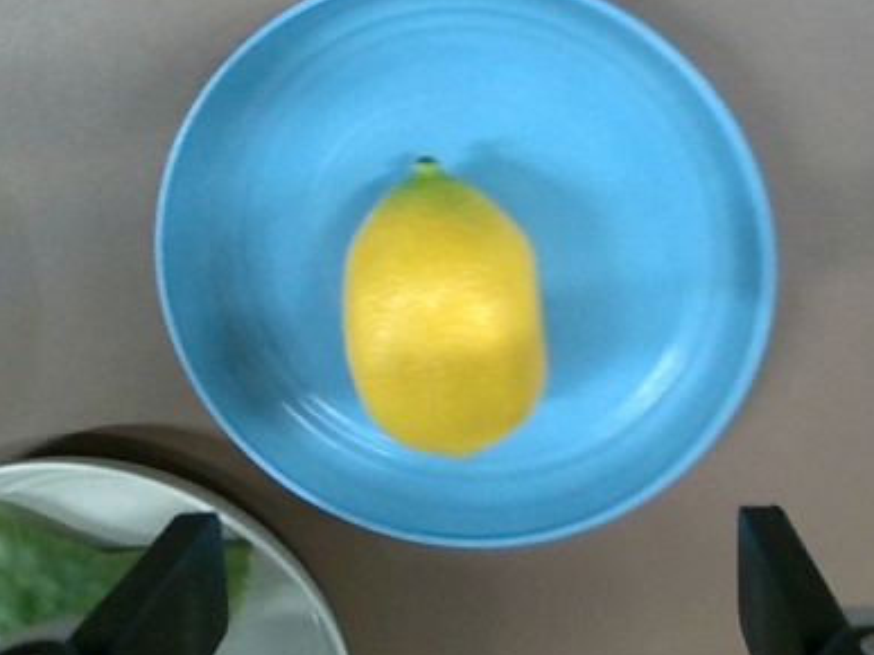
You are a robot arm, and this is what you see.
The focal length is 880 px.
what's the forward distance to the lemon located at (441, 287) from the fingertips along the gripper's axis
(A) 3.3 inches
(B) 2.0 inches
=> (A)
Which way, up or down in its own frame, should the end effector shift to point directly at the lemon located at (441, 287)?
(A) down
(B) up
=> (B)
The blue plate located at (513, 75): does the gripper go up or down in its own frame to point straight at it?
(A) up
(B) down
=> (A)
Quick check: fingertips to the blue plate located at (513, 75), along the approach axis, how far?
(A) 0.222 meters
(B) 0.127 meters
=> (B)
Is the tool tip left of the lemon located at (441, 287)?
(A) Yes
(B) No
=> (B)
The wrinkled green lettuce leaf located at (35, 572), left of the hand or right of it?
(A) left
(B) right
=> (A)
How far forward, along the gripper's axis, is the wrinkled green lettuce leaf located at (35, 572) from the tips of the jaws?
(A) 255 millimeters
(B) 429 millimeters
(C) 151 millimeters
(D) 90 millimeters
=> (C)
